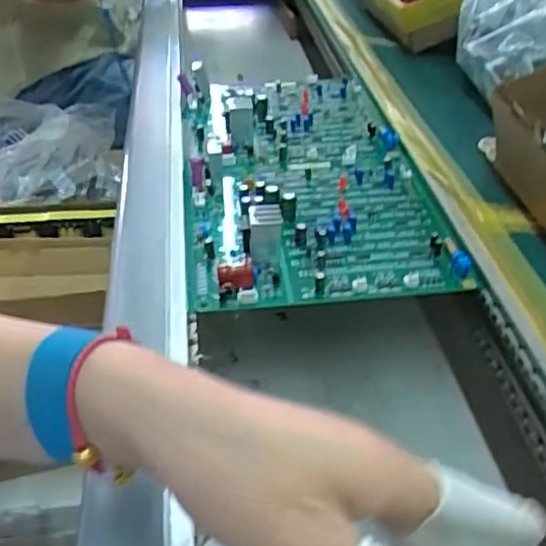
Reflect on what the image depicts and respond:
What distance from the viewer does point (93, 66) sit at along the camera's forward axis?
114.6cm

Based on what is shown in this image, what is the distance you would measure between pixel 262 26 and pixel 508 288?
115.0 centimetres

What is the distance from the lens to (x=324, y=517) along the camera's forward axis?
191 mm

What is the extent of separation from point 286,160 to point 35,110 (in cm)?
53.9

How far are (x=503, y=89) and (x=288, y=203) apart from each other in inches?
6.93

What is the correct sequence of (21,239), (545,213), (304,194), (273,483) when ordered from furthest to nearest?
1. (21,239)
2. (304,194)
3. (545,213)
4. (273,483)

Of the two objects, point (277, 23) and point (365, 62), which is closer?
point (365, 62)

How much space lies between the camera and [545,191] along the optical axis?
1.483 feet

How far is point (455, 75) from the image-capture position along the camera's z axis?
69.3 cm

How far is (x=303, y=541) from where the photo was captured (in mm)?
184

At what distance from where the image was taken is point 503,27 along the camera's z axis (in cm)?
59.8

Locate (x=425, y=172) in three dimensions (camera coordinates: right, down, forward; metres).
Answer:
(0.122, -0.081, 0.522)

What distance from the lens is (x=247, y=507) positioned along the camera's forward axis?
0.187m

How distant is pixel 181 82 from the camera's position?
0.660 meters

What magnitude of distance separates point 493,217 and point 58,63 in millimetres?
1030

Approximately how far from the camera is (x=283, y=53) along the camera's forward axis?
4.028 feet

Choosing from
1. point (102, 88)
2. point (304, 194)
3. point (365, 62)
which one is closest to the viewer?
point (304, 194)

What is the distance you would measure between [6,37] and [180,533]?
1.055 metres

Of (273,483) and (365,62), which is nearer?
(273,483)

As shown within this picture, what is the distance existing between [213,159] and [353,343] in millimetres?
188

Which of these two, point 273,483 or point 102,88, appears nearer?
point 273,483

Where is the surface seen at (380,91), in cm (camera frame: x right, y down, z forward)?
(11.0, -18.5, 66.3)

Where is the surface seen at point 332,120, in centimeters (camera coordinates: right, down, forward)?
(5.8, -14.8, 63.2)
